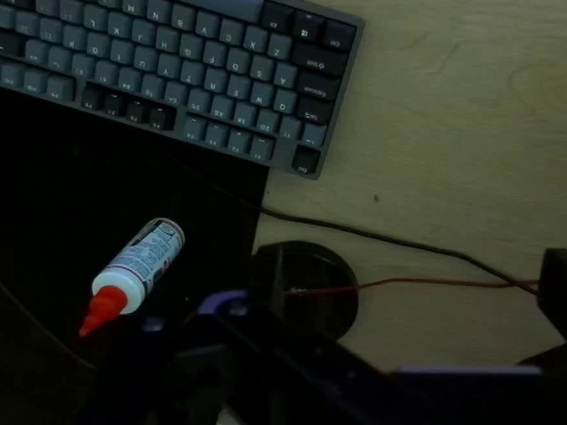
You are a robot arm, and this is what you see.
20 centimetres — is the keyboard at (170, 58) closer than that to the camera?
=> No.
